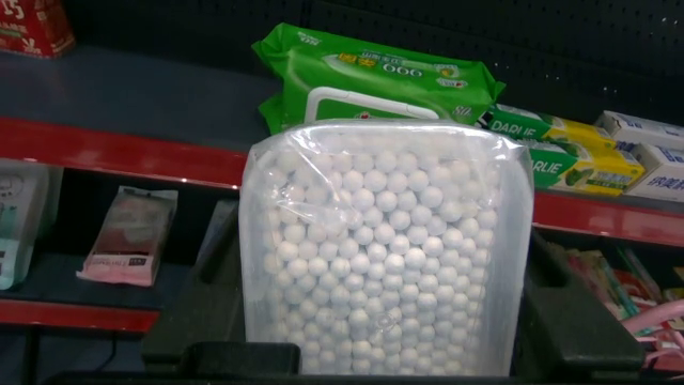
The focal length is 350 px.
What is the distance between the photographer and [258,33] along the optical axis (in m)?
0.521

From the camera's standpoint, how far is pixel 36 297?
61.5cm

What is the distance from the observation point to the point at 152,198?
2.488 ft

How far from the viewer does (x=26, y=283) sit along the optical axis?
624 millimetres

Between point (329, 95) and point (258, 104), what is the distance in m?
0.143

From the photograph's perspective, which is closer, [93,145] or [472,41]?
[93,145]

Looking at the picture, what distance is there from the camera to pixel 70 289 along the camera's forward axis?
632 millimetres

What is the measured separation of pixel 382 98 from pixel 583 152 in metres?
0.264

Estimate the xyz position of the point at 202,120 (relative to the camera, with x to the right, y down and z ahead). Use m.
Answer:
(-0.148, -0.075, 0.369)

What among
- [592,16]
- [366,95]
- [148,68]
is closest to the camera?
[366,95]

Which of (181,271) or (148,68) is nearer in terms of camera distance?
(148,68)

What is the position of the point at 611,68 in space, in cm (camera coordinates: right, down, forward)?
(48.2, -21.9, 62.2)

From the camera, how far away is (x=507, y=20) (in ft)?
1.844

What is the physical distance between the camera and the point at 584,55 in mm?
603

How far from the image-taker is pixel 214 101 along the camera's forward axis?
39.4 centimetres

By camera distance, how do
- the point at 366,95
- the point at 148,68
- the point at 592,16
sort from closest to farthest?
the point at 366,95 < the point at 148,68 < the point at 592,16

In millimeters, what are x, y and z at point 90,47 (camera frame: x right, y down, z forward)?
(-298, -170, 409)

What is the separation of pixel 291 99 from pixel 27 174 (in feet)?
2.062

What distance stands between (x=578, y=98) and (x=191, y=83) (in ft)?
2.199

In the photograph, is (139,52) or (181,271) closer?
(139,52)

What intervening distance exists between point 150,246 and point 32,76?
15.54 inches

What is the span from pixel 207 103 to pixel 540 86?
57.6 centimetres

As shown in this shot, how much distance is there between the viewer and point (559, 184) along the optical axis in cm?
41.6
